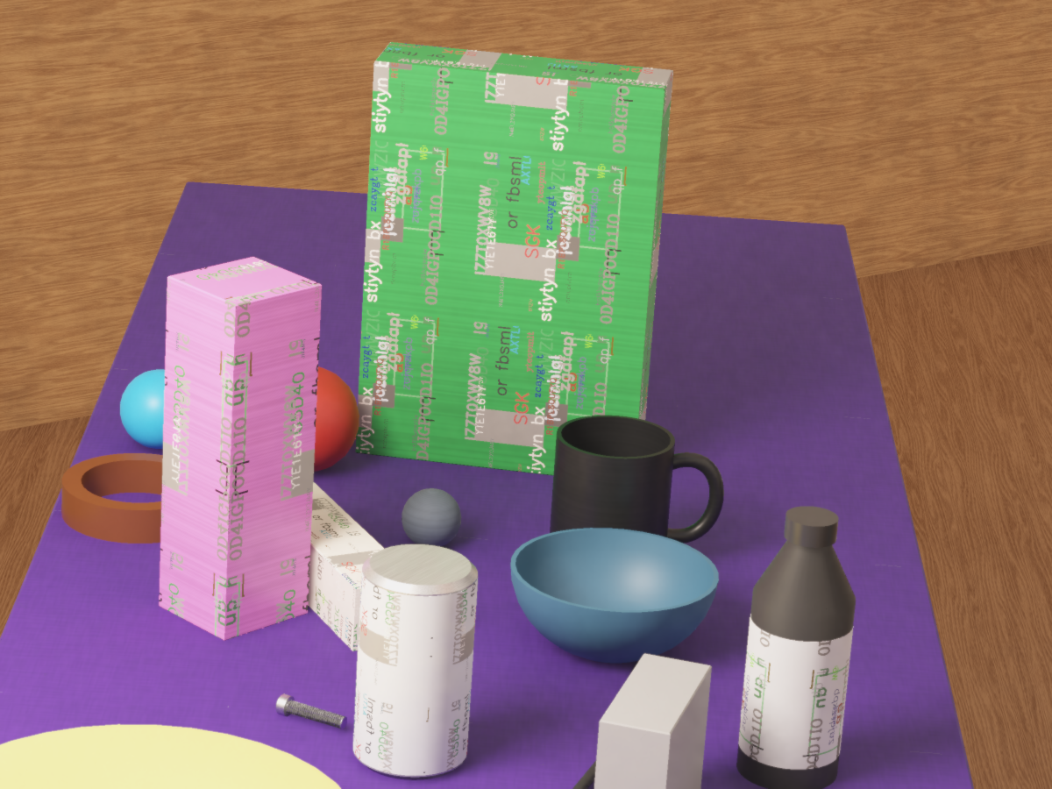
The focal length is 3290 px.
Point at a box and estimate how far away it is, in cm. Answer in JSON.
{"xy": [238, 445], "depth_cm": 200.4}
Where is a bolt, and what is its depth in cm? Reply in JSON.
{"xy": [309, 712], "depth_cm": 194.3}
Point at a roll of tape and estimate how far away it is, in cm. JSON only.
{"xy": [111, 514], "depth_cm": 217.2}
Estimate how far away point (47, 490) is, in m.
4.46
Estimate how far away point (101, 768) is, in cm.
185.0
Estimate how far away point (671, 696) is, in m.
1.82
